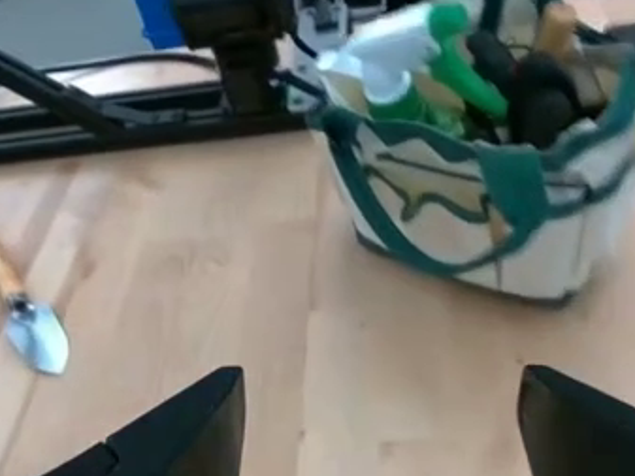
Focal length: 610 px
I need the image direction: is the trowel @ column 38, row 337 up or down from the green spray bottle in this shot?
Down
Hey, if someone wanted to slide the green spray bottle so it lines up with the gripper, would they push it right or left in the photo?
Left
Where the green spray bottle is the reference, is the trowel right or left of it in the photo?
Left
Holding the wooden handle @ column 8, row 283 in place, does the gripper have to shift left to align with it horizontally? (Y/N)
Y
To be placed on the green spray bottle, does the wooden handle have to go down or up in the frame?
Up
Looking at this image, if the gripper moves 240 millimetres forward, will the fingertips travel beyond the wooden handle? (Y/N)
N
